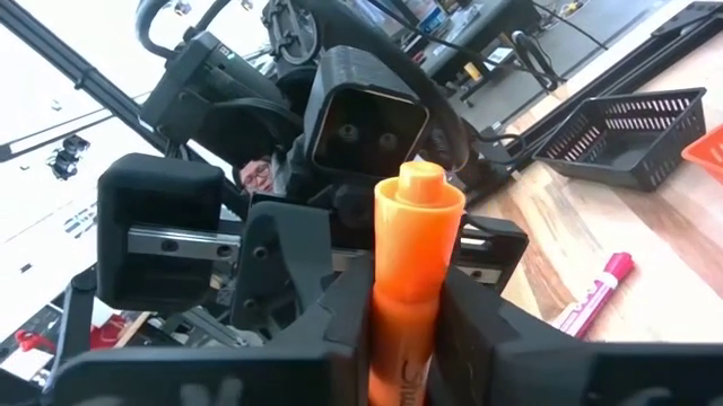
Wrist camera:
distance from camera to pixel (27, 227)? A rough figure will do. 416 cm.
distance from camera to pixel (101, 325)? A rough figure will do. 291 cm.
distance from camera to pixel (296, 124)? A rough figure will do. 22 cm.
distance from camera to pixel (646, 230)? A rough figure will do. 36 cm.
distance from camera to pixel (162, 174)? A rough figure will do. 13 cm.
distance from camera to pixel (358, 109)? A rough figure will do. 15 cm.
